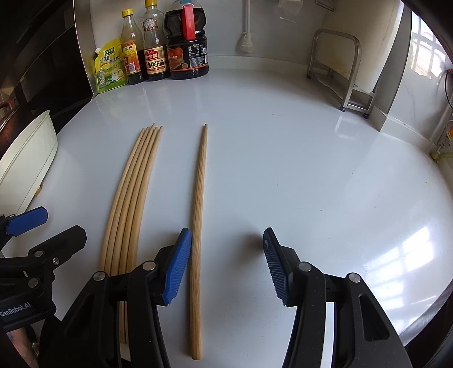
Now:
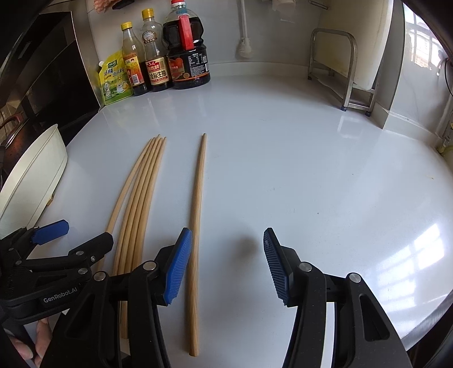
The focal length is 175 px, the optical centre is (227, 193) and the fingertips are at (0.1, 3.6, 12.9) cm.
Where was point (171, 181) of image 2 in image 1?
[168, 173]
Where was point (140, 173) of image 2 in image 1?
[134, 164]
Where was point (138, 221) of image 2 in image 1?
[133, 216]
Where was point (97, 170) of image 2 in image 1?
[88, 159]
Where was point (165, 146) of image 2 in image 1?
[161, 136]
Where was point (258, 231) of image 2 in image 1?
[259, 230]
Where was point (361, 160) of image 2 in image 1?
[359, 161]
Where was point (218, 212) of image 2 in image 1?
[220, 209]
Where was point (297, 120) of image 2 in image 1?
[298, 117]
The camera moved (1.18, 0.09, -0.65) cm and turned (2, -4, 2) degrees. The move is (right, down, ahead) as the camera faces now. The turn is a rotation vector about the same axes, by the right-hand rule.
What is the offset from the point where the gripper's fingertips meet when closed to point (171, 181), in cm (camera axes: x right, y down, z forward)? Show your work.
Same point in image 1: (168, 173)
Lens distortion: small
With the camera's turn undone = (168, 173) rotated by (-2, 4, -2) degrees = (181, 181)
Shift in x = 181 - 171 = 10 px
Pixels from centre = 181 - 227 = -46 px
Depth = (focal length * move right - pixels from centre * move ahead) / shift = (175 * 1.18 - (-46) * (-0.65)) / 10 = (206.5 - 29.9) / 10 = 176.6 / 10 = 17.7 cm
Right of the camera ~ -5.9 cm
Down from the camera ~ -1.2 cm
From the fingertips = (right, down, depth) - fingertips = (-5.9, -1.2, 17.7) - (0.1, 3.6, 12.9) = (-6.0, -4.8, 4.8) cm
Would closing now pinch that exact spot? no
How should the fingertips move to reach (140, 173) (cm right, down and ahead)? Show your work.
Same point in image 1: (134, 164)
Lens distortion: too large to triangulate
Depth by eye ~ 18.8 cm
Right of the camera ~ -10.3 cm
Down from the camera ~ -2.3 cm
From the fingertips = (right, down, depth) - fingertips = (-10.3, -2.3, 18.8) - (0.1, 3.6, 12.9) = (-10.4, -5.9, 5.9) cm
Would closing now pinch that exact spot? no
